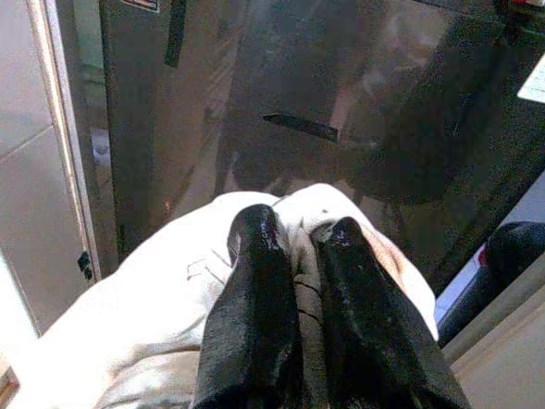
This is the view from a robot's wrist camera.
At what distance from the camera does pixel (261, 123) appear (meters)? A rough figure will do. 0.42 m
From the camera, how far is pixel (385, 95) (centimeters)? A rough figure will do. 38 cm
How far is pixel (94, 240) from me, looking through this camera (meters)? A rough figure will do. 0.60 m
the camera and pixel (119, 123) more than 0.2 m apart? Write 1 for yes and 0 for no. 1
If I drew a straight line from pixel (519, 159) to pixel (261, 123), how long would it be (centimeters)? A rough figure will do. 29 cm
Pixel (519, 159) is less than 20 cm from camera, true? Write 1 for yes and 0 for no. 0
